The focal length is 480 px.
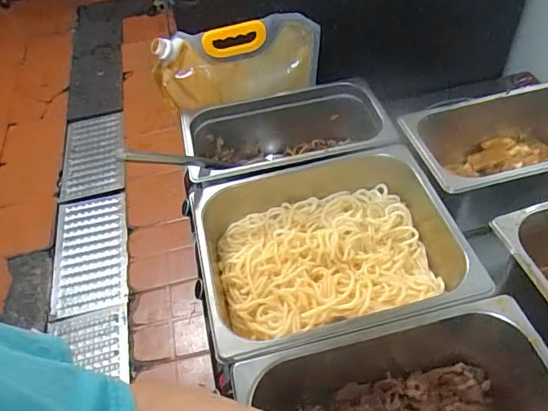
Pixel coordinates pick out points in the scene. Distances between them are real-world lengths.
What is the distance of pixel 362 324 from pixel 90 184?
6.844ft

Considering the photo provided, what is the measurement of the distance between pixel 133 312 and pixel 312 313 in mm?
1370

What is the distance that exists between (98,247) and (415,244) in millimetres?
1705

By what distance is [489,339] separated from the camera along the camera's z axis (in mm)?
571

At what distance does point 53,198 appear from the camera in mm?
2343

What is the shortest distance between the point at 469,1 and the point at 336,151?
18.48 inches

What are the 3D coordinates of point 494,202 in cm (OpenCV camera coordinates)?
(33.3, -0.5, 73.2)

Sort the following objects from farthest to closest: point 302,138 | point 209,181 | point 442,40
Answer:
point 442,40 > point 302,138 > point 209,181

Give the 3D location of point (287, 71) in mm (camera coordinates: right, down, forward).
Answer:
(23, -229, 830)

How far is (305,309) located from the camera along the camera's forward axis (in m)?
0.605

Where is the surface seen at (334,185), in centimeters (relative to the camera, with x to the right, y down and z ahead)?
(8.9, -3.0, 71.6)

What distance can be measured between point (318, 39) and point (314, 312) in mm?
479

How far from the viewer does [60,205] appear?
2.221 metres

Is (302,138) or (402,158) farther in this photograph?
(302,138)

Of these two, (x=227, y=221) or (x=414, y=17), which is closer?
(x=227, y=221)

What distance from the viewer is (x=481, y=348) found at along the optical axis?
577 millimetres

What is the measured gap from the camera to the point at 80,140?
269.9cm

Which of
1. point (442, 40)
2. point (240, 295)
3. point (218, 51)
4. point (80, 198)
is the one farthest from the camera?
point (80, 198)

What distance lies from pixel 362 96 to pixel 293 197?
0.251m

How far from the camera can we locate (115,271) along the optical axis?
199.7 centimetres

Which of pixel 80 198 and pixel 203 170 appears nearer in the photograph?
pixel 203 170

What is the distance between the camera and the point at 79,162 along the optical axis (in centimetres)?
250.4

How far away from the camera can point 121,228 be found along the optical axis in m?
2.154
